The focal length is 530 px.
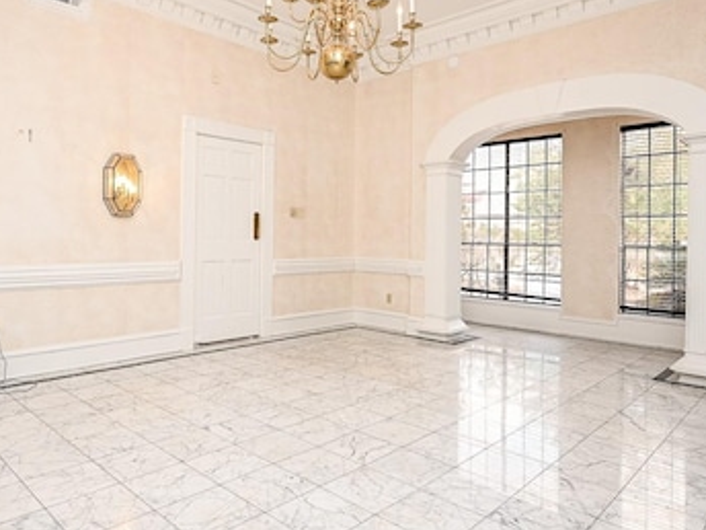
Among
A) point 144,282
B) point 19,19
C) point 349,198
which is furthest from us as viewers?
point 349,198

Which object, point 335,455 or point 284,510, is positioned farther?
point 335,455

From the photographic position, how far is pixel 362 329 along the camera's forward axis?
761 cm

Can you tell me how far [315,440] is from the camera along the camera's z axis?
3.50 m

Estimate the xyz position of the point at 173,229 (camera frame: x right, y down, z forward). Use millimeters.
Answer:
(-1979, -404, 5598)

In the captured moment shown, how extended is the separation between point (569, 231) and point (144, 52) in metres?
6.07

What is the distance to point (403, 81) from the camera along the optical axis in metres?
7.27

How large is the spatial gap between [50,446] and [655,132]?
7637 millimetres

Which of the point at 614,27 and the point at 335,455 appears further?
the point at 614,27

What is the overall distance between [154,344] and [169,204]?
1.50 metres

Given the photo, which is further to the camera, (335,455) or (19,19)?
(19,19)

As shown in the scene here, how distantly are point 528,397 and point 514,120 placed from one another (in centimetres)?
324

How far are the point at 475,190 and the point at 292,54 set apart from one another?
395cm

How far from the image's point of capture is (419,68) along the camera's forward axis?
7.06m

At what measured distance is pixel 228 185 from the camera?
242 inches

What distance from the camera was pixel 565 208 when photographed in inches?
308

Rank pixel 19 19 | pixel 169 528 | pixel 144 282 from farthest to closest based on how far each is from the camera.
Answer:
pixel 144 282 > pixel 19 19 > pixel 169 528

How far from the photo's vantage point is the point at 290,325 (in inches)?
274

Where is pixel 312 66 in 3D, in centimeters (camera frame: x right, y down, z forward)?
(-58, -275, 714)

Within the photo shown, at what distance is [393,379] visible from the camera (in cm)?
507

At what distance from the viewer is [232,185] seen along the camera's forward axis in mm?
6204

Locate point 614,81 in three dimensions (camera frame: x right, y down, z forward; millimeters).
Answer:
(2636, -1894, 5547)

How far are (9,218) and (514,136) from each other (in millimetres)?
7030
